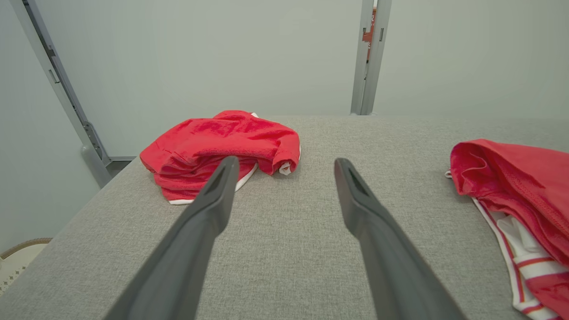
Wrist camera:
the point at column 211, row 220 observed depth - 77 millimeters
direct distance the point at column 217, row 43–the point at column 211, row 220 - 740 millimeters
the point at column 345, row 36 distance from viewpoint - 665 millimeters
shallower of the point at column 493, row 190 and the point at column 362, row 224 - the point at column 362, row 224
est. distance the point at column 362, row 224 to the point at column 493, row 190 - 245 millimeters
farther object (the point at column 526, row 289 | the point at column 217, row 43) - the point at column 217, row 43
